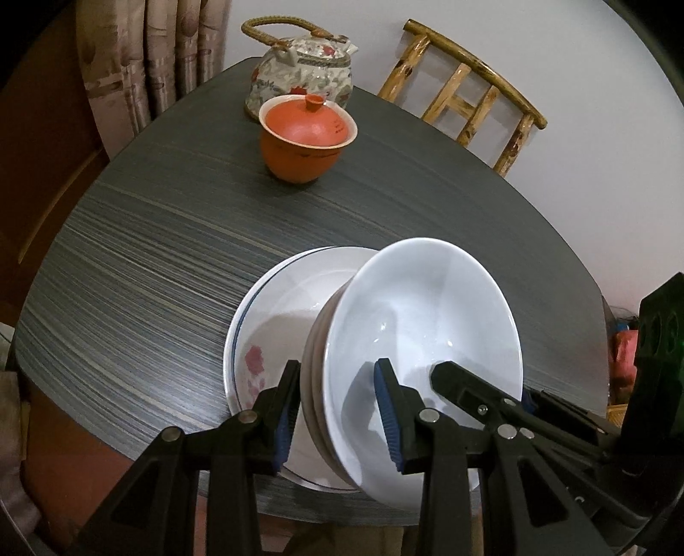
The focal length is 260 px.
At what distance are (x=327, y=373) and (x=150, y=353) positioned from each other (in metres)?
0.157

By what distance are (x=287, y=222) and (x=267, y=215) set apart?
1.9cm

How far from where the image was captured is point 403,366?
0.430 feet

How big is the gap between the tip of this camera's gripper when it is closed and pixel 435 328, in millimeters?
55

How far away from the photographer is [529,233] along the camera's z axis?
1.255ft

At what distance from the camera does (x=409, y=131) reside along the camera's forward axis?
0.348 m

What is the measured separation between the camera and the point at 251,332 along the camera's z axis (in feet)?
0.478

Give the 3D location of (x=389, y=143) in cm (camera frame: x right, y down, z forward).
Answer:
(7.1, -20.5, 31.6)

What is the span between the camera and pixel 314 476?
0.128 metres

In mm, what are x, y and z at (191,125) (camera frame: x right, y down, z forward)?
(-173, -197, 228)

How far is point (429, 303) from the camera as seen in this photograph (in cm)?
12.9

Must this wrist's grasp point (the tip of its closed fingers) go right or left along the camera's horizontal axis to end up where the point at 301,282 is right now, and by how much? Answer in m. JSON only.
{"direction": "left", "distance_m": 0.024}

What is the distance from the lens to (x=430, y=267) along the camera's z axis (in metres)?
0.114

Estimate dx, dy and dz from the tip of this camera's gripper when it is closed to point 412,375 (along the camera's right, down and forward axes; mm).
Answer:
(39, 8, 0)

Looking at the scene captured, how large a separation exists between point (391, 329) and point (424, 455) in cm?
7.5

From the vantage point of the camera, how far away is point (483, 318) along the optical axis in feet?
0.402

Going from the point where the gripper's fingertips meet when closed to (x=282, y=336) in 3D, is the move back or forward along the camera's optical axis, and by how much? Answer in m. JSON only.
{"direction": "forward", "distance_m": 0.027}

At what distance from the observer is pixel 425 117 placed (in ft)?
1.527

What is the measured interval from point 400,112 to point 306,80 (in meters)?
0.238

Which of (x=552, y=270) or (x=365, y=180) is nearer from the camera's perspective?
(x=365, y=180)

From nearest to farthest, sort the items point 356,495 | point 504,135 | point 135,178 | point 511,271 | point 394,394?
point 394,394, point 356,495, point 135,178, point 511,271, point 504,135

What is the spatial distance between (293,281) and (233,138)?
0.197m

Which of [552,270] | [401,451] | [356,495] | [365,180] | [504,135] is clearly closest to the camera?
[401,451]

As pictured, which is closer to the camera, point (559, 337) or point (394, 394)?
point (394, 394)

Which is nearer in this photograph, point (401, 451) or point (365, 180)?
point (401, 451)

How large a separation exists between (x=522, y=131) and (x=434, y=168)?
0.342 metres

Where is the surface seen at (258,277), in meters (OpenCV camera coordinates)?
(-0.063, -0.012, 0.202)
